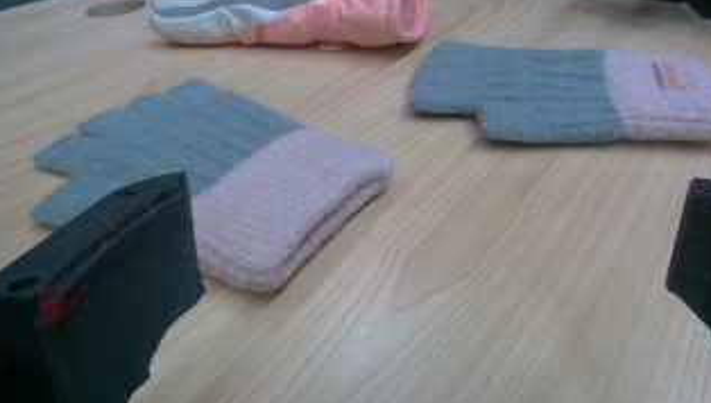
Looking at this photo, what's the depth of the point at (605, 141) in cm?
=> 22.6
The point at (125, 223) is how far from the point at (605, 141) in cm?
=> 21.7
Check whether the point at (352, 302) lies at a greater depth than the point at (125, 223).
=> Yep
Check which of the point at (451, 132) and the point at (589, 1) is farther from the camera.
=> point at (589, 1)
